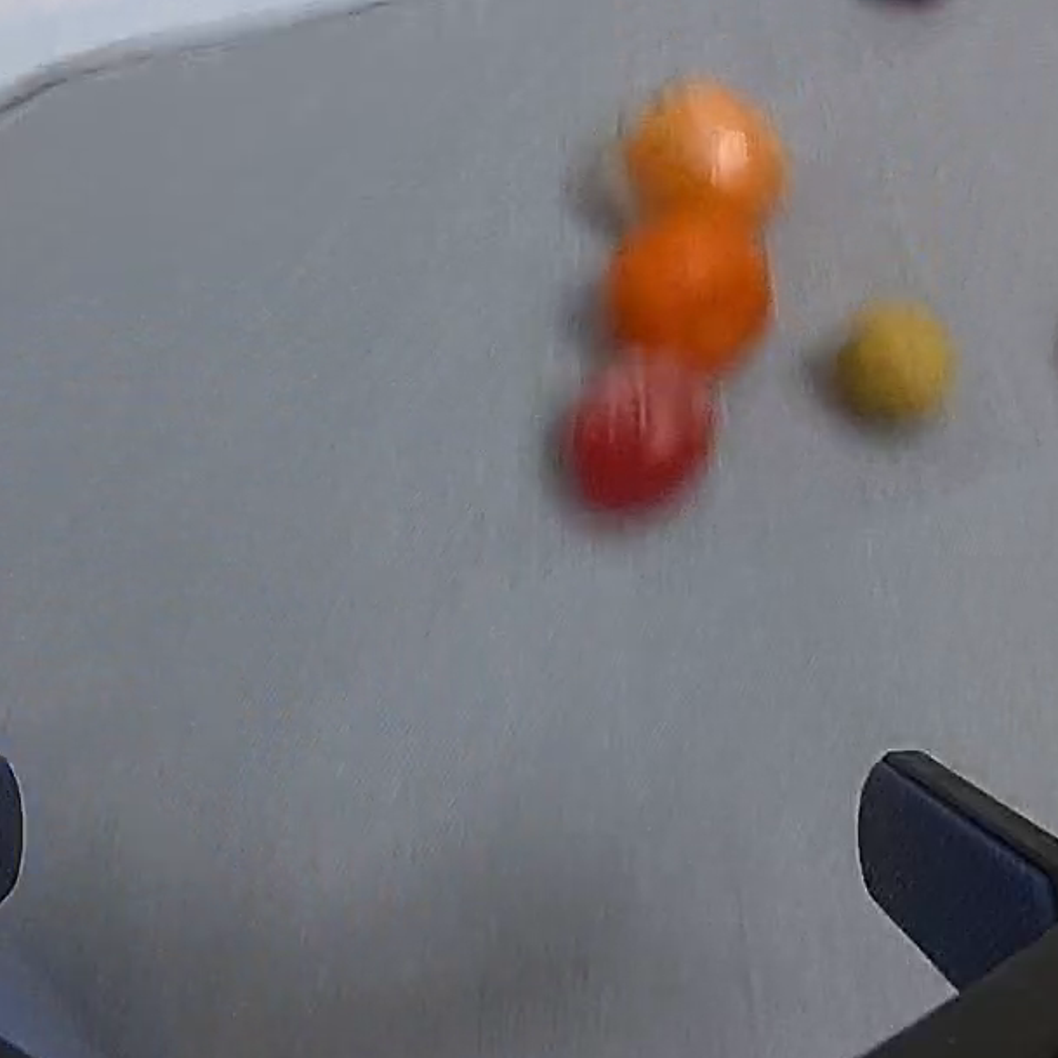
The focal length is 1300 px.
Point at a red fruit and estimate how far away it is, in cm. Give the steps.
Position in the image: (645, 423)
Edges: (601, 511), (677, 359)
Apparent size = sqrt((677 - 601)^2 + (511 - 359)^2) = 170 px
Real size: about 3.6 cm
Distance = focal length * real size / apparent size = 1300 * 3.6 / 170 = 27.5 cm
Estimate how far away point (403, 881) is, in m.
0.232
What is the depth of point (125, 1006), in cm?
22.2
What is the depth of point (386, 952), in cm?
22.4
